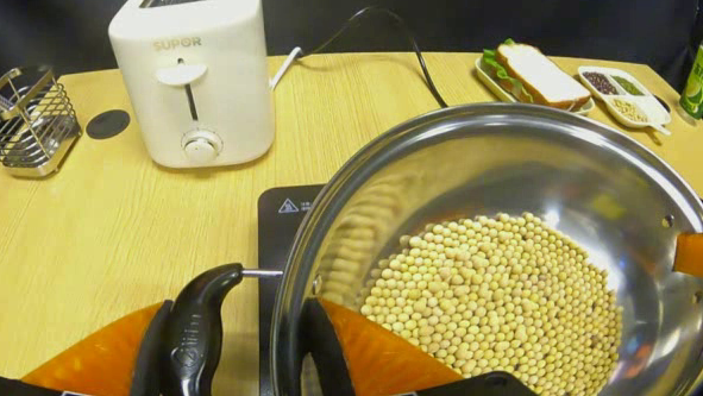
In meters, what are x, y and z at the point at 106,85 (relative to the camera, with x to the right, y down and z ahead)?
(-0.333, -0.173, 0.422)

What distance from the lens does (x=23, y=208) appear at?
26.8 cm

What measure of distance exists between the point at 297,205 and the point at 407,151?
9.9 centimetres

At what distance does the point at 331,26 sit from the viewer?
0.53 m

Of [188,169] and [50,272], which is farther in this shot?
[188,169]

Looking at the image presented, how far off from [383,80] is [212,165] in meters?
0.27

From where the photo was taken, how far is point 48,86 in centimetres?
28.0

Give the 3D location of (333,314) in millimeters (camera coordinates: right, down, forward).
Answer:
(-5, 48, 134)

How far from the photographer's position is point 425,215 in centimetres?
23.5

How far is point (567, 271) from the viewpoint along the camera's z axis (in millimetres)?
234

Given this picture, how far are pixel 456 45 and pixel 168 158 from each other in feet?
1.77

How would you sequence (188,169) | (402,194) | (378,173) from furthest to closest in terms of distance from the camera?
(188,169), (402,194), (378,173)

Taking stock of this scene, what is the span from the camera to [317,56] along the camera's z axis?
51.0cm

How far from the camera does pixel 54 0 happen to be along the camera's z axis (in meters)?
0.36

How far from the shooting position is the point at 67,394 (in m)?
0.06

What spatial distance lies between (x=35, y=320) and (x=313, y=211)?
247 millimetres

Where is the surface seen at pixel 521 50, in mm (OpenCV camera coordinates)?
(258, -221, 472)

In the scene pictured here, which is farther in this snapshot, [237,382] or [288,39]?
[288,39]

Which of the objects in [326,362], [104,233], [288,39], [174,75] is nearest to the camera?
[326,362]

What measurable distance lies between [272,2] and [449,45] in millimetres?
318

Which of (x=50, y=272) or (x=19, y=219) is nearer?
(x=50, y=272)

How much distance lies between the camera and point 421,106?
437mm

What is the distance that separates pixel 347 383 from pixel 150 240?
24.4 cm
